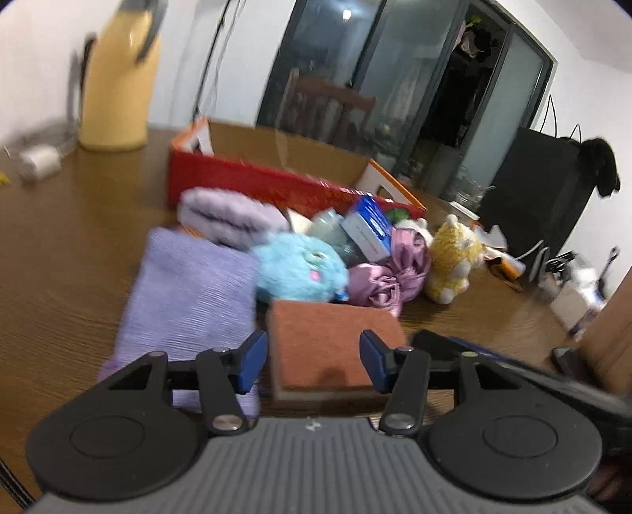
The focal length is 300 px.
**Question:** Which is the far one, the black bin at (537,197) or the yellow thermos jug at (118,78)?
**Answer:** The black bin sits farther back.

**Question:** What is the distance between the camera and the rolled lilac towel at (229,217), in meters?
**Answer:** The rolled lilac towel at (229,217) sits about 0.261 m away.

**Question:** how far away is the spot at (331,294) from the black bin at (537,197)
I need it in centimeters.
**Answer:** Approximately 61.1 cm.

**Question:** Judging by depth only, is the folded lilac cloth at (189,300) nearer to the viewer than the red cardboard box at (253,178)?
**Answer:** Yep.

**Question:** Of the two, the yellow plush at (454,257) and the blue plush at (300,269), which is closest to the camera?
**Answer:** The blue plush sits closer.

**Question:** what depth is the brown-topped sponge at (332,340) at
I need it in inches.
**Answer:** I'd estimate 7.4 in.

